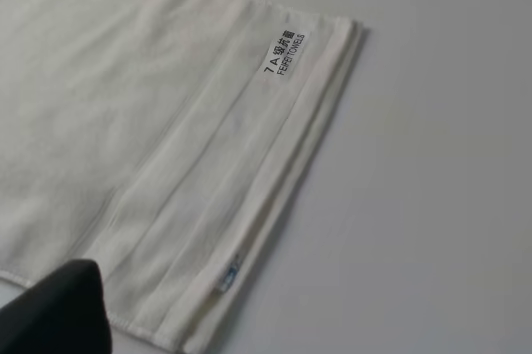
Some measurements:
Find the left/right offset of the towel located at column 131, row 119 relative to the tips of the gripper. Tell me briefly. That's 0.157 m left.
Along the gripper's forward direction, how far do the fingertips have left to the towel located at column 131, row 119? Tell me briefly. 0.362 m forward.
